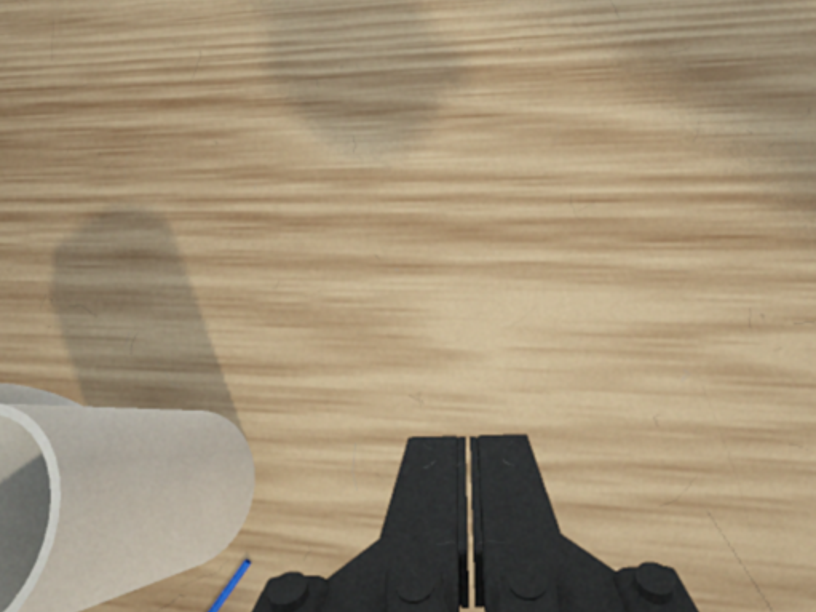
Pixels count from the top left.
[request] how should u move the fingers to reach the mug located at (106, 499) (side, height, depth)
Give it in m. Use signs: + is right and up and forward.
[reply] (-0.113, -0.060, +0.062)
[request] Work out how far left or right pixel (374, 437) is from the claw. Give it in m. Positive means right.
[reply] -0.040
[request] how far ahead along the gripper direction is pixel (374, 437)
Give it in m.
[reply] 0.136
